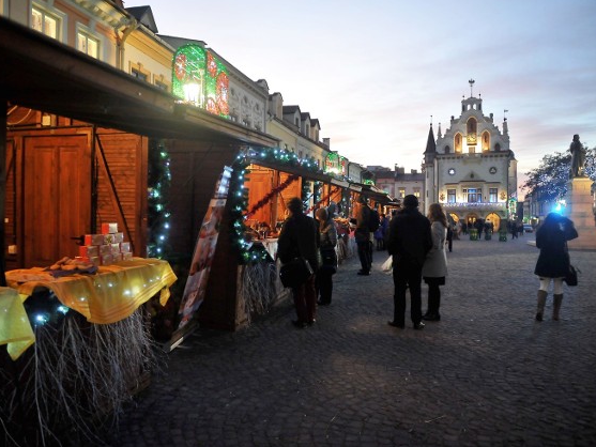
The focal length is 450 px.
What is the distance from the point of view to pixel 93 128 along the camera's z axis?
546 cm

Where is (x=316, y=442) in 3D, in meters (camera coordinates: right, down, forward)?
(0.14, 1.74, 3.56)

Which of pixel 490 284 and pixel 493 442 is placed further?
pixel 490 284

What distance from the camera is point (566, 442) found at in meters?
3.66

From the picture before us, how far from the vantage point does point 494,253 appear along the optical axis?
69.9 ft

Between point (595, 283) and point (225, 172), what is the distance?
10.9 metres

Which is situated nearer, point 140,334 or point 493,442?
point 493,442

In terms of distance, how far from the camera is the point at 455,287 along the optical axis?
1112 centimetres

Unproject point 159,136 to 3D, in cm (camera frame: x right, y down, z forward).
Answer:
(-169, -106, 537)

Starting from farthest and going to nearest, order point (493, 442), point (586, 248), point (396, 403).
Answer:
point (586, 248)
point (396, 403)
point (493, 442)

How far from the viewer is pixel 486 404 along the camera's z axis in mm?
4341

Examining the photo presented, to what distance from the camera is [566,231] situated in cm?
778

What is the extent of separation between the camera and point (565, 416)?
4.12 m

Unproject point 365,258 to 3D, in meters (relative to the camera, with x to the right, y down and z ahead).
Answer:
(1.91, 0.99, 12.74)

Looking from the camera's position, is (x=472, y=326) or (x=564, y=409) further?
(x=472, y=326)

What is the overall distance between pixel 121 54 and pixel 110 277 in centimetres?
1443

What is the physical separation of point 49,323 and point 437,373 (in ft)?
13.2

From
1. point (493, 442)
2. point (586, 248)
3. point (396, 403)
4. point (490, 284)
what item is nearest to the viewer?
point (493, 442)

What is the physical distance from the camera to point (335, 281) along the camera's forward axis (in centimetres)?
1156

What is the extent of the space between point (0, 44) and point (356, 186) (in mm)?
16331

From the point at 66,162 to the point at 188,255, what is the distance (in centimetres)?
209

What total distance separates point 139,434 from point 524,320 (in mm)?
6596

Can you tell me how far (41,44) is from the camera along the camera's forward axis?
2461mm
